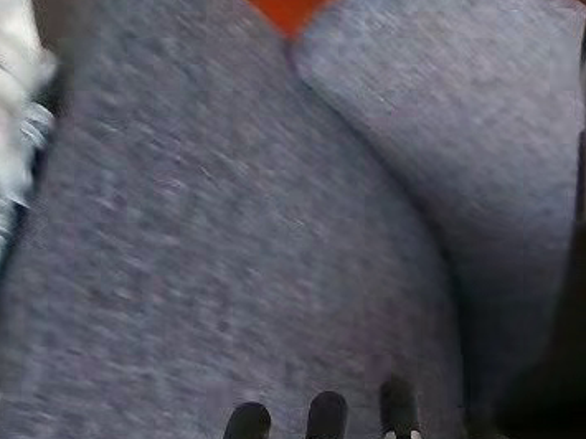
[INFO] the seat at pixel (x=217, y=243) range from camera: 42.8 cm
[INFO] more remote of the spot at pixel (x=467, y=307) and the spot at pixel (x=162, y=139): the spot at pixel (x=467, y=307)
[INFO] spatial distance the seat at pixel (x=217, y=243) to the spot at pixel (x=165, y=340): 9.5 cm
